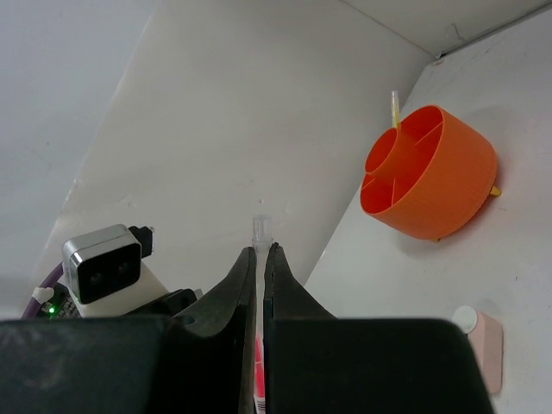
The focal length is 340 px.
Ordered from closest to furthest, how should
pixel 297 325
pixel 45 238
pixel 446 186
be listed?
pixel 297 325 < pixel 446 186 < pixel 45 238

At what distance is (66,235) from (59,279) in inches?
20.31

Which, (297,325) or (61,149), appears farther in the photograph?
(61,149)

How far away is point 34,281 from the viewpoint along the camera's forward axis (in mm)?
743

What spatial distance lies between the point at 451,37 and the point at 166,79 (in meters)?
0.570

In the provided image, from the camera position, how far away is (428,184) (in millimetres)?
344

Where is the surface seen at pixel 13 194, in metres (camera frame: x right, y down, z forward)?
(-0.563, -0.032, 0.717)

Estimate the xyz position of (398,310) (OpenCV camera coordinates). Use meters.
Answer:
(0.152, 0.127, 0.429)

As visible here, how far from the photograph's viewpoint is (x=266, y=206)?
76.0 centimetres

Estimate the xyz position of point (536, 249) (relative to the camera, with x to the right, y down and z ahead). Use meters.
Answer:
(0.228, 0.035, 0.296)

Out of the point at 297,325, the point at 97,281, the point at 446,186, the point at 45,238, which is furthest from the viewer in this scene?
the point at 45,238

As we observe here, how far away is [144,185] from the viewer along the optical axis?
28.82 inches

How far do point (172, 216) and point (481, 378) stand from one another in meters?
0.757

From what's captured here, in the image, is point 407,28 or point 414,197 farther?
point 407,28

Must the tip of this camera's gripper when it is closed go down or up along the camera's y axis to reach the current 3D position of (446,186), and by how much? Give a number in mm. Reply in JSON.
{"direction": "up", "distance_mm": 42}

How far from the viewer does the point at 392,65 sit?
73.6 cm

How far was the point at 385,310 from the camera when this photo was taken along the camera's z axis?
453 millimetres

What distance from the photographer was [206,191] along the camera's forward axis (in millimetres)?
744

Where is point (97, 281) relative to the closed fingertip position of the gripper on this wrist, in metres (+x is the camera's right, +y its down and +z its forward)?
(-0.112, 0.028, 0.070)

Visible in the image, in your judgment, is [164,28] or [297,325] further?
[164,28]

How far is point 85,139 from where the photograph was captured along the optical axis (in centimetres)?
71.4

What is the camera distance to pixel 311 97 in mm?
733

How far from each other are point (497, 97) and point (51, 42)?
809 mm

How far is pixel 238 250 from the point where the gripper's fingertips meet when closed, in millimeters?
630

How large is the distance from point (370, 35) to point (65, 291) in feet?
2.399

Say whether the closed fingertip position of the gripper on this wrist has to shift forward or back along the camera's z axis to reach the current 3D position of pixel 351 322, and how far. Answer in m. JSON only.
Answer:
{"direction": "back", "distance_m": 0.115}

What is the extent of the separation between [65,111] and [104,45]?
160mm
